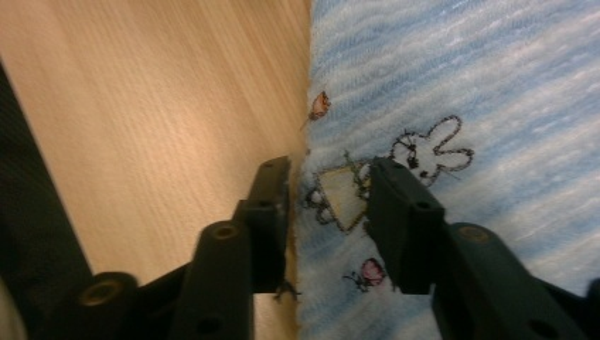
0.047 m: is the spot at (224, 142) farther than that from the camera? yes
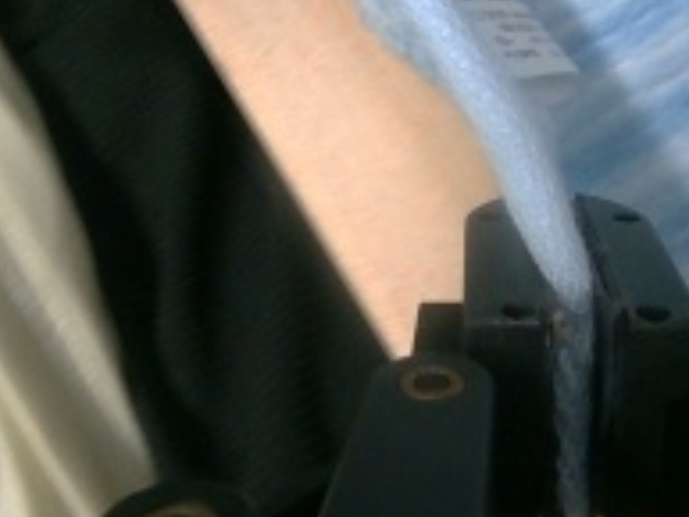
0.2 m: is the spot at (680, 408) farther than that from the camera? no
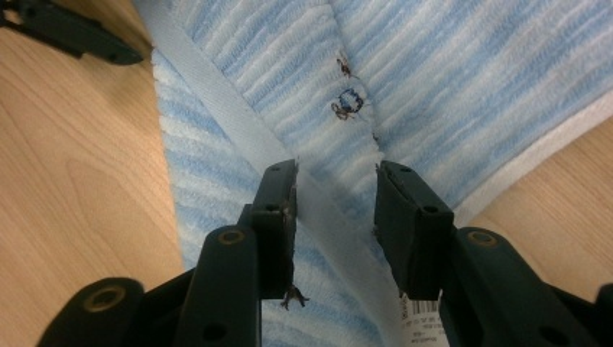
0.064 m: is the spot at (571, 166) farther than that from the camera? yes
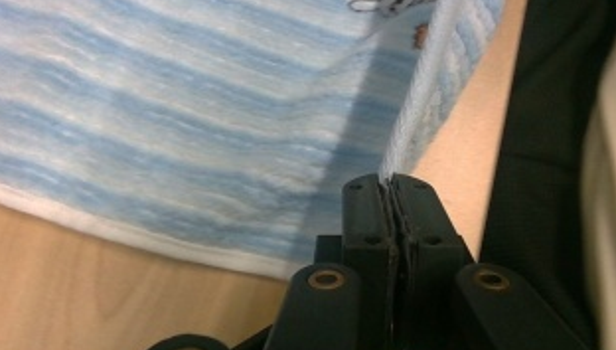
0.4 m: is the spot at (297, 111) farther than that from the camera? no
